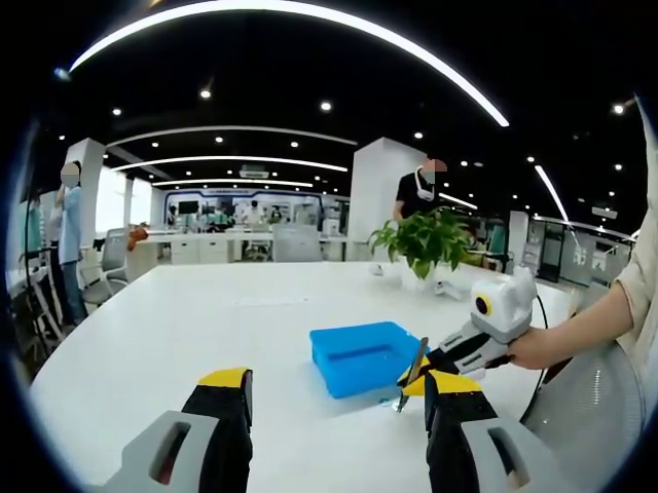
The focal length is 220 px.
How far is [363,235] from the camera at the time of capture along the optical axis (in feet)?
11.747

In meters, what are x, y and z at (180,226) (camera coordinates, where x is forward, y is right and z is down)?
(4.302, -4.062, -1.057)

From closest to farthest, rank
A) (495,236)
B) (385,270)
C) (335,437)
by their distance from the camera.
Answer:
(335,437) < (385,270) < (495,236)

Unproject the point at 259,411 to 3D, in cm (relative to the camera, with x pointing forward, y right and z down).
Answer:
(21.8, -10.4, 18.2)

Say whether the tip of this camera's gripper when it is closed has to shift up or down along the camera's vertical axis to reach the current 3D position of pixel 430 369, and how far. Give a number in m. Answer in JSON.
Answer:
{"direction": "down", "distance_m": 0.060}

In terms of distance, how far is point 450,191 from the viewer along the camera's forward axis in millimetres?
4510

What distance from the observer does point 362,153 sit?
144.14 inches

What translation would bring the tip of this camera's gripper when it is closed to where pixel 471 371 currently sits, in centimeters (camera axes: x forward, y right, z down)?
(6.9, 13.6, 5.3)

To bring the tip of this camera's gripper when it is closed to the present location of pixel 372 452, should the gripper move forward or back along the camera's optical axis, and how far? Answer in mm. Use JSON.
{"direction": "forward", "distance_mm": 57}

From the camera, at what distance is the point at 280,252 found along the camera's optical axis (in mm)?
1782

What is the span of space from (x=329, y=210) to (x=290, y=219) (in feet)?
3.293

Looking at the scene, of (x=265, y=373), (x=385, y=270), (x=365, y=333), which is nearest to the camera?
(x=265, y=373)

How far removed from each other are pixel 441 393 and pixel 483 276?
147.1 cm

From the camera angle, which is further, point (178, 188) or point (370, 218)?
point (178, 188)

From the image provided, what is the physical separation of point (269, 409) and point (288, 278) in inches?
25.80

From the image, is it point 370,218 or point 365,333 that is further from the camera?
point 370,218

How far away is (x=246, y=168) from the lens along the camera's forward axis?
470.3 cm

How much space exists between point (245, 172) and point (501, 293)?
578.0 cm

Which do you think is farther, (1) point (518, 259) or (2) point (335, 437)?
(1) point (518, 259)

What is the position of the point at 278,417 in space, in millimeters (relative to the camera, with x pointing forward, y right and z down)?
(214, -78, 184)

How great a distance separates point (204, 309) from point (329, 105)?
318.4 centimetres

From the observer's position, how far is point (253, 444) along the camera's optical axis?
6.51 inches

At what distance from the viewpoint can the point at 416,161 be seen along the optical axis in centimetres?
327.6

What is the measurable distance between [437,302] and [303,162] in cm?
501.9

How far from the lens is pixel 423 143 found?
3.146m

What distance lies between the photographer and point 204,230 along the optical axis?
460.8cm

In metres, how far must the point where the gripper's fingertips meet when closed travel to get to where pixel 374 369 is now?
0.178
